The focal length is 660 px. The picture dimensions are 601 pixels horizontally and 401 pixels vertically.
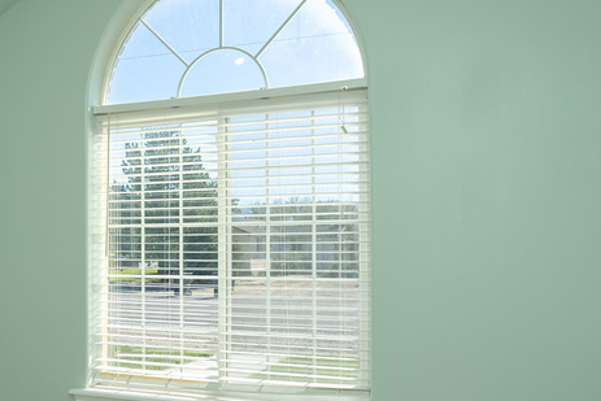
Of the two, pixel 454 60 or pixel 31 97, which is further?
pixel 31 97

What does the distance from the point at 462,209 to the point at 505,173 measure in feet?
0.68

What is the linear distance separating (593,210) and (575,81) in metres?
0.49

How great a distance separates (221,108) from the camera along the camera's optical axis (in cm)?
311

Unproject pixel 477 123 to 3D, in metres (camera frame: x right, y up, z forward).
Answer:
(0.67, 0.30, 2.74)

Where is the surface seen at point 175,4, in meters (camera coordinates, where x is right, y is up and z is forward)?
(-0.62, 0.97, 3.22)

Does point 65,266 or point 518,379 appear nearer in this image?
point 518,379

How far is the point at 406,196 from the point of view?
2.78m

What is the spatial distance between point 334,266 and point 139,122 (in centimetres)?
120

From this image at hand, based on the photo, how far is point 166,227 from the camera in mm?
3162

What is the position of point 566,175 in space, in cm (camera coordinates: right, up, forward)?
(97, 9, 266)

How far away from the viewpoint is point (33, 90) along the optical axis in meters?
3.26

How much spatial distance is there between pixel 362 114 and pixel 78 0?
1551 millimetres

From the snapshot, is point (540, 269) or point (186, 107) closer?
point (540, 269)

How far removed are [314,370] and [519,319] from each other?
85cm

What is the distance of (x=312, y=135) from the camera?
2980 mm

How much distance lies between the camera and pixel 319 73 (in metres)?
2.98

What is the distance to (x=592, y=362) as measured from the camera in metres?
2.62

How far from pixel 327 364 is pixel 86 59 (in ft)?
6.10

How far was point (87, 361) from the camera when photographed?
3.12 metres

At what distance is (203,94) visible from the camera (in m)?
3.13
